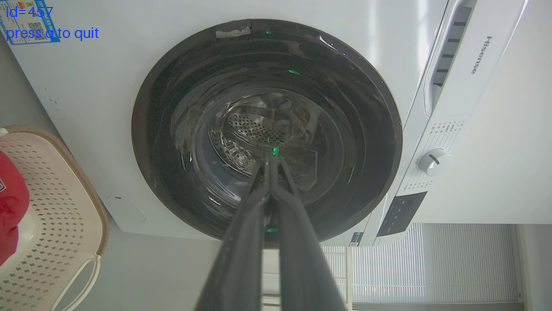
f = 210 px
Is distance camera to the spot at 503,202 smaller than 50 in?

Yes.

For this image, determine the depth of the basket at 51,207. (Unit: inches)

15.7

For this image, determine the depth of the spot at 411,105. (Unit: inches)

14.6

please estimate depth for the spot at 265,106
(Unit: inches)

16.4

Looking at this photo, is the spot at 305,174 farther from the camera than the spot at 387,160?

Yes.

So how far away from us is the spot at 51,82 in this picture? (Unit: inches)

14.9

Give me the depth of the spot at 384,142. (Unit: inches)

14.5

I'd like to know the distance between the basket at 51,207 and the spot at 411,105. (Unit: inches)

28.1

